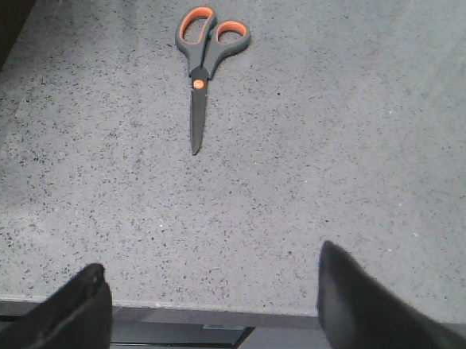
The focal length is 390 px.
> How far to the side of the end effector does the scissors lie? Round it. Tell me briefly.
Roughly 1 cm left for the scissors.
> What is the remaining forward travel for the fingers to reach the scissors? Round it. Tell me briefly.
Roughly 33 cm.
